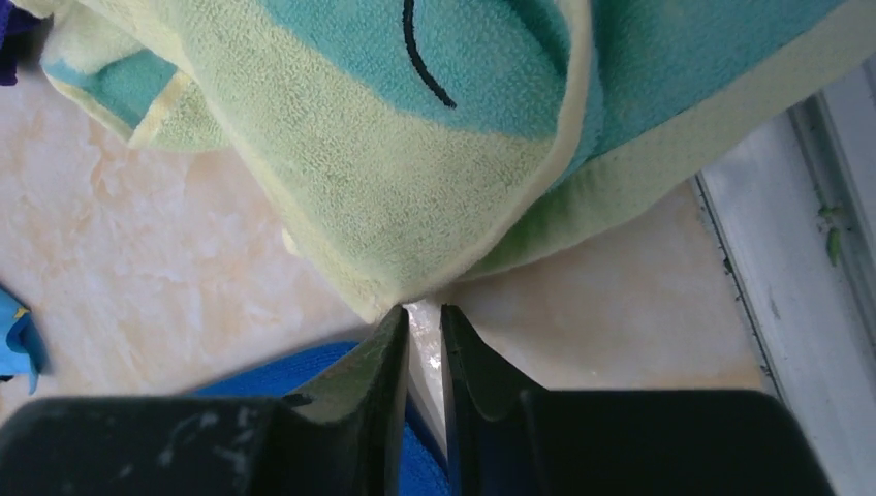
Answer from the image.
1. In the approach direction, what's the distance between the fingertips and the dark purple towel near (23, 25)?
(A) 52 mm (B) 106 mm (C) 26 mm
B
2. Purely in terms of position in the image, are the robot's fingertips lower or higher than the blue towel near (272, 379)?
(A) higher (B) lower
A
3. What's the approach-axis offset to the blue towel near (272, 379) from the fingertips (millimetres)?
6 mm
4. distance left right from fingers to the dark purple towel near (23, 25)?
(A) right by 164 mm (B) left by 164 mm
B
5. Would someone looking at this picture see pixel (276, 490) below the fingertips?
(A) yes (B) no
A
